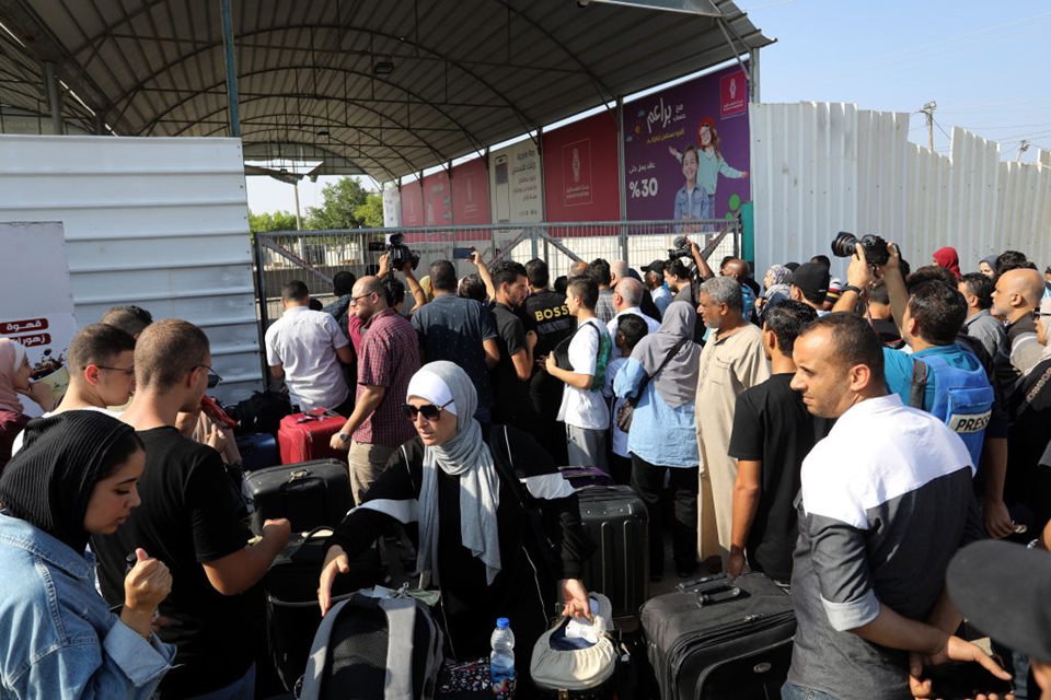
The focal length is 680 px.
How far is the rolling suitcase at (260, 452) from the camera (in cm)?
490.2
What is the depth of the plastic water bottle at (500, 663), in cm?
215.2
